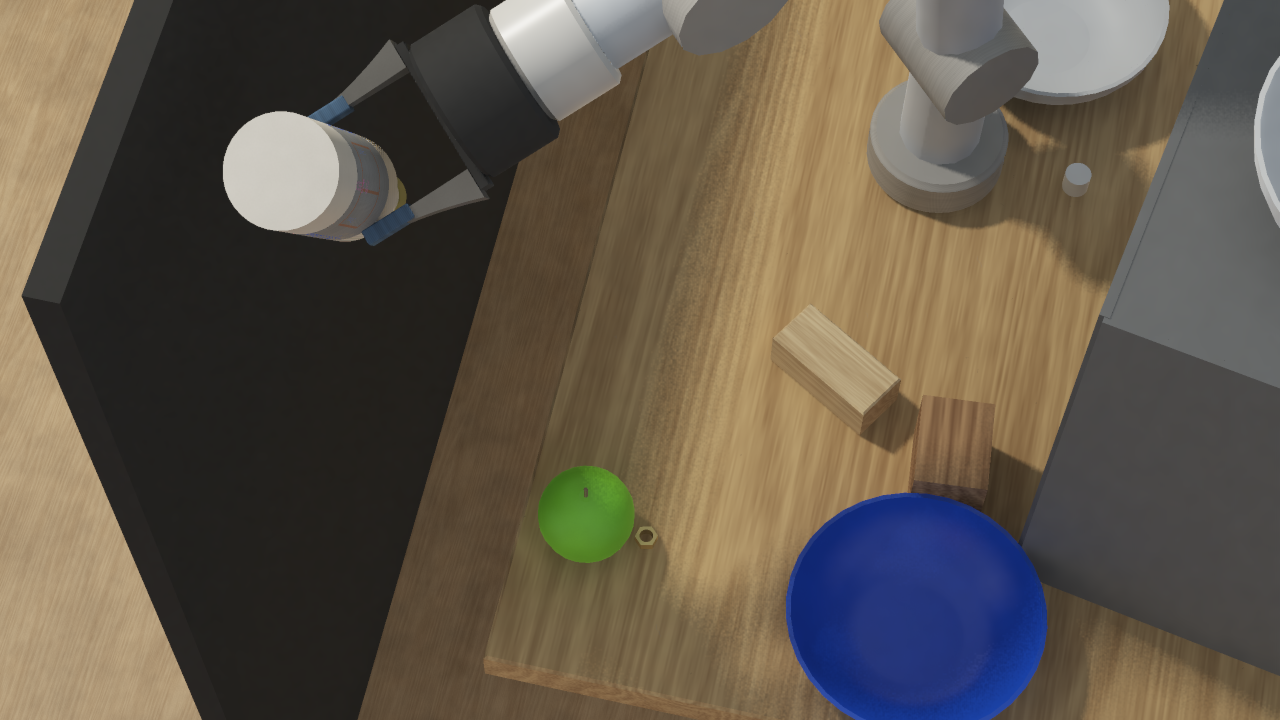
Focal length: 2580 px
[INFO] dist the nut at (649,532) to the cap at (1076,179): 1.3 feet.
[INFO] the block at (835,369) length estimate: 0.3 feet.
